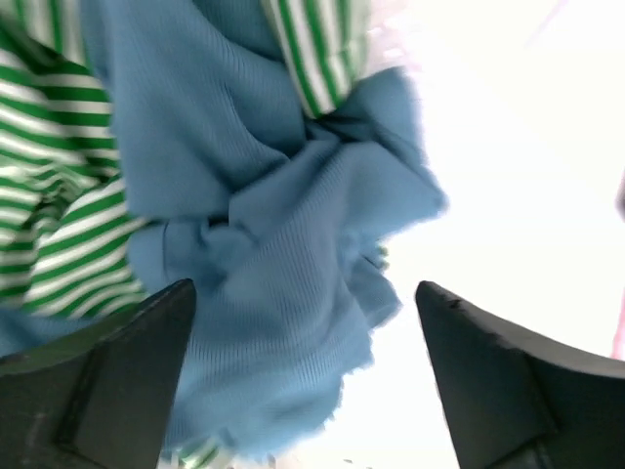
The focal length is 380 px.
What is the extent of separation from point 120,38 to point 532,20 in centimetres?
25.0

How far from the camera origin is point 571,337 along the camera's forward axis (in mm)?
389

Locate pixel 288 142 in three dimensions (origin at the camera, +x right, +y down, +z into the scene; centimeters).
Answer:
(-1.1, -4.1, 16.1)

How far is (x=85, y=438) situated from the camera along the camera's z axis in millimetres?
75

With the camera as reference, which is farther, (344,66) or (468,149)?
(468,149)

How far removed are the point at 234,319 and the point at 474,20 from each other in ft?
0.769

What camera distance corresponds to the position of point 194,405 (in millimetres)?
161

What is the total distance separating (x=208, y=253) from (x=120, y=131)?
58mm

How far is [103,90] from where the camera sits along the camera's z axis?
5.82 inches

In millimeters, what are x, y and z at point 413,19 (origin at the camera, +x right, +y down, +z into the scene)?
(61, -134, 231)

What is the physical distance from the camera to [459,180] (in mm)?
283

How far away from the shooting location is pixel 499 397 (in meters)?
0.085

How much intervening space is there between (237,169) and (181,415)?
108 mm

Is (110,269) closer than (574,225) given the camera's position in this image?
Yes

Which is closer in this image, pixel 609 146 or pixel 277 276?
pixel 277 276

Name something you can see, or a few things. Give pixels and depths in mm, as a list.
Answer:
- blue garment (283,244): 149 mm

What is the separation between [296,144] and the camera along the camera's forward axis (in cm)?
16.3

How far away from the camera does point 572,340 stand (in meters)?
0.391
